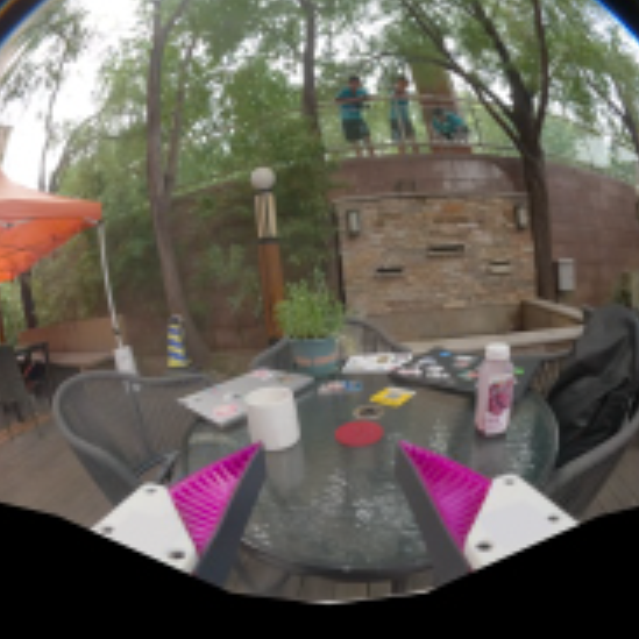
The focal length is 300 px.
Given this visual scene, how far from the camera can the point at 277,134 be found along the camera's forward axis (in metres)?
2.83

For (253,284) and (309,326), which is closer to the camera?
(309,326)

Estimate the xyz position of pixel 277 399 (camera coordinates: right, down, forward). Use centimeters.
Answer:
(-7.6, 14.4, 53.3)

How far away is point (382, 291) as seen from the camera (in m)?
3.40

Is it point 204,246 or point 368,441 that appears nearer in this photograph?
point 368,441

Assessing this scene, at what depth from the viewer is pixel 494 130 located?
2962mm

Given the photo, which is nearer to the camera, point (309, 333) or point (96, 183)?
point (309, 333)

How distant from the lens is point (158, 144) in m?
2.73

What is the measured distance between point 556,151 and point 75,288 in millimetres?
7023

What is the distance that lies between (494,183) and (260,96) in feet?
9.99

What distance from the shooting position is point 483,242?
10.601ft

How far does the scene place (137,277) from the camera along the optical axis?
3.11 metres

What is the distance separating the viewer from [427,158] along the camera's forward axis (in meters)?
3.14

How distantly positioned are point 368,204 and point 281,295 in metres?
1.44

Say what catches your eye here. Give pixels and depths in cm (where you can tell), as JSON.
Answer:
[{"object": "clear plastic bottle", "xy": [494, 389]}, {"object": "brick wall", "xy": [434, 253], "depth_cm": 329.2}, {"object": "white cup", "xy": [274, 413], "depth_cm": 50.9}, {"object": "dark bag", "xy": [595, 385]}, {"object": "orange umbrella", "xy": [8, 232]}, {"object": "round glass patio table", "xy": [329, 504]}]

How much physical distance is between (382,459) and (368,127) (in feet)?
12.19

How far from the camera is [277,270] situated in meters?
2.87

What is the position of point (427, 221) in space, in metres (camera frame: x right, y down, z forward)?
(1.236, -1.134, 3.237)
